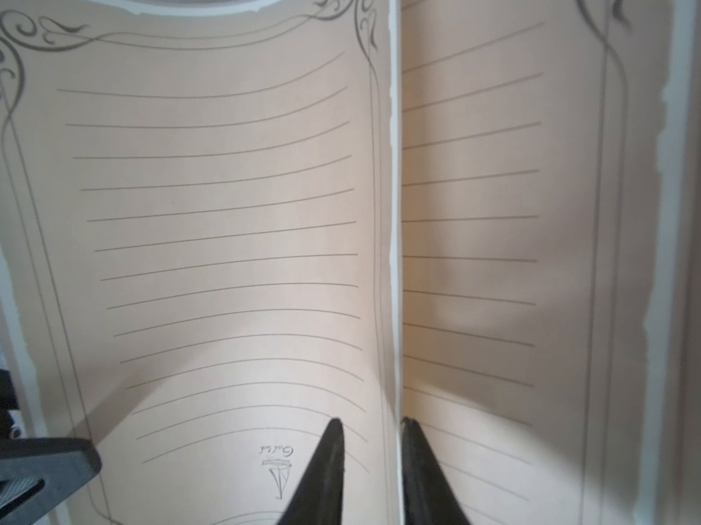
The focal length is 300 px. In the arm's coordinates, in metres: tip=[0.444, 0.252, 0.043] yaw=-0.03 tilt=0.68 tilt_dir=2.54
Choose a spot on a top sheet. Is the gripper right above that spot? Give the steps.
Top sheet: pixel (230, 224)
Spot straight below the gripper: (407, 396)
Offset right in the picture: about -0.079 m
Offset up in the picture: about 0.060 m
Picture right, in the arm's axes = (cos(yaw), sin(yaw)) = (cos(-0.03), sin(-0.03)) = (1.000, -0.030)
Picture up, in the arm's axes = (-sin(yaw), cos(yaw)) = (0.030, 1.000)
Move = offset right * picture right + offset up * picture up = -0.079 * (1.000, -0.030) + 0.060 * (0.030, 1.000) = (-0.077, 0.062) m
Goal = tip + move = (0.444, 0.252) + (-0.077, 0.062) = (0.367, 0.314) m
Length of the move = sqrt((-0.077)^2 + 0.062^2) = 0.099 m
Lined up (within 0.02 m)? 0.099 >= 0.02, so no
